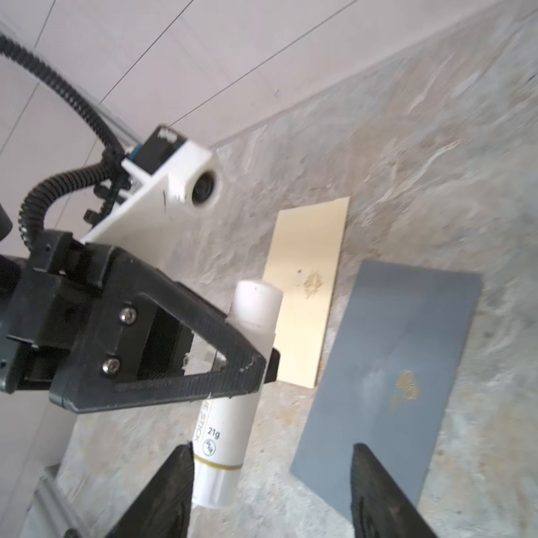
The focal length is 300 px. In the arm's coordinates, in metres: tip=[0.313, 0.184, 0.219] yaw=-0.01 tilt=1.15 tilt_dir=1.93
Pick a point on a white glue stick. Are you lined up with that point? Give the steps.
White glue stick: pixel (236, 419)
Going straight down, the gripper lands at: (430, 475)
Error right in the image ≈ -0.025 m
Error up in the image ≈ 0.017 m
Image right, in the arm's axes = (cos(yaw), sin(yaw)) = (cos(-0.01), sin(-0.01)) = (1.000, -0.010)
Image up, in the arm's axes = (-sin(yaw), cos(yaw)) = (0.010, 1.000)
Move = error right × image right + error up × image up = -0.025 × (1.000, -0.010) + 0.017 × (0.010, 1.000) = (-0.025, 0.017) m
Goal = tip + move = (0.313, 0.184) + (-0.025, 0.017) = (0.288, 0.201) m
Length of the move = √((-0.025)² + 0.017²) = 0.030 m
Lined up (within 0.02 m)? 0.030 ≥ 0.02, so no
